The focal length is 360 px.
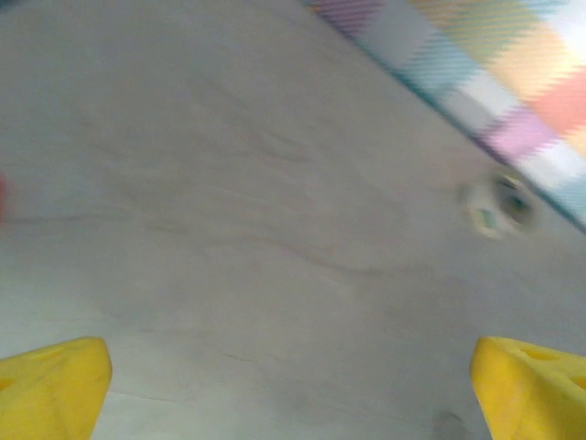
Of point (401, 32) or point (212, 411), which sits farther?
point (401, 32)

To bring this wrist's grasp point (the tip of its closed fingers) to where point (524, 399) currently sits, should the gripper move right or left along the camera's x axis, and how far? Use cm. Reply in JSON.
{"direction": "right", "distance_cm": 4.9}

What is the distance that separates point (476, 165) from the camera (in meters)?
0.575

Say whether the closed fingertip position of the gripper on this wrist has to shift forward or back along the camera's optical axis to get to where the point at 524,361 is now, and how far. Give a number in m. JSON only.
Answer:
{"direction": "back", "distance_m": 0.018}

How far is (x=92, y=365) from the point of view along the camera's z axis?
86mm

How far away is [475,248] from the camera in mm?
504

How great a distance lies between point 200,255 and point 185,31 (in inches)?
10.76

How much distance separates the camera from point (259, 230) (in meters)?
0.372

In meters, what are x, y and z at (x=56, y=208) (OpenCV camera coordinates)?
(-0.195, -0.011, 0.300)

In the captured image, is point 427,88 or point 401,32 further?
point 427,88

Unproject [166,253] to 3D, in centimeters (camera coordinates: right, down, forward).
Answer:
(-11.0, 2.9, 32.5)

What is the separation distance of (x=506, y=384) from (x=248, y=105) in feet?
1.298

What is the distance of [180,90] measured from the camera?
392 mm

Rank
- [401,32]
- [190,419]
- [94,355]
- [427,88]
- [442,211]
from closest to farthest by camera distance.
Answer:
[94,355] → [190,419] → [442,211] → [401,32] → [427,88]

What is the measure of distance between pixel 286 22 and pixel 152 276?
0.396 metres

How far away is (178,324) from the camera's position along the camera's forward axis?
1.011 feet

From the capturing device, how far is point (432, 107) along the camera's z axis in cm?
59.8

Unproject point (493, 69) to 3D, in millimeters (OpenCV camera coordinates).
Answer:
(304, -224, 524)

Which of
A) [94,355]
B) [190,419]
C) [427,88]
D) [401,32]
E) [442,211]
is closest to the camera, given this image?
[94,355]

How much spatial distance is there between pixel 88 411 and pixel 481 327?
48.4 centimetres

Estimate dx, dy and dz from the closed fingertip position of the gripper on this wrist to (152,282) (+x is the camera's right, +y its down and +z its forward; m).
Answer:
(-0.118, 0.018, 0.218)

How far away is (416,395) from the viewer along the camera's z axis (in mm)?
382

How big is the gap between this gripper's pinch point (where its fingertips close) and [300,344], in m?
0.269

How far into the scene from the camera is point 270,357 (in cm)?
33.2

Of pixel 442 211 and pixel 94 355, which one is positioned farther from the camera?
pixel 442 211

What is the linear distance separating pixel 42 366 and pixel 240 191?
12.24 inches

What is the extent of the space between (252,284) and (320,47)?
0.362m
